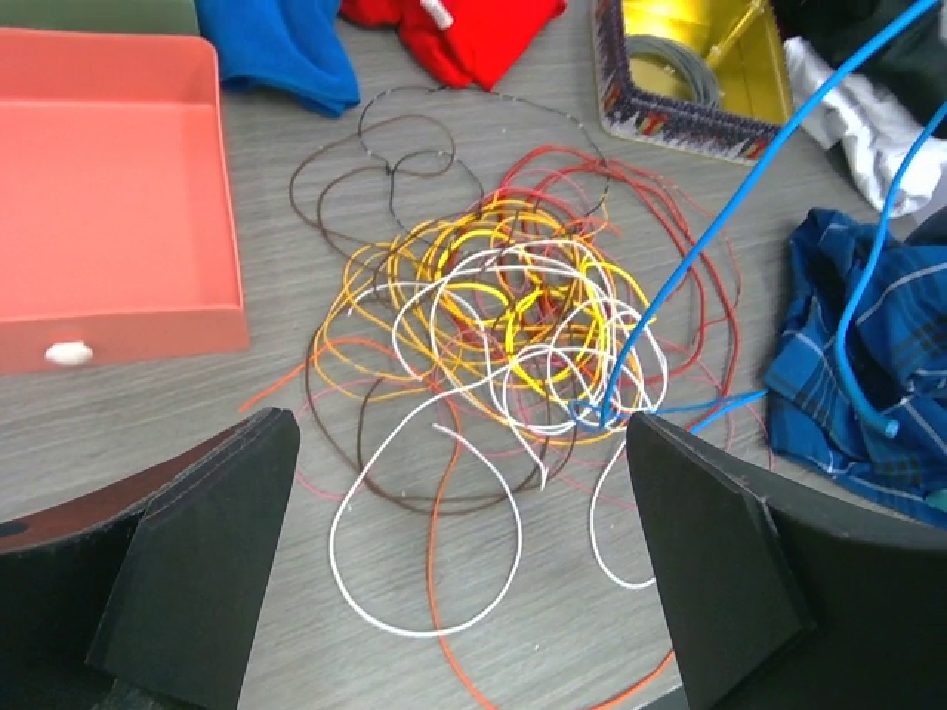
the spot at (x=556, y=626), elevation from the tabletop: 0.0cm
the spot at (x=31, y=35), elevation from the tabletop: 5.6cm
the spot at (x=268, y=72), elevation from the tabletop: 3.9cm
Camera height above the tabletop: 37.1cm
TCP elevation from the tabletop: 23.0cm
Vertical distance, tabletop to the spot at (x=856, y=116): 5.1cm
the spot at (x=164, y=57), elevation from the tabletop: 4.6cm
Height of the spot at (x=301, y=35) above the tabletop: 4.4cm
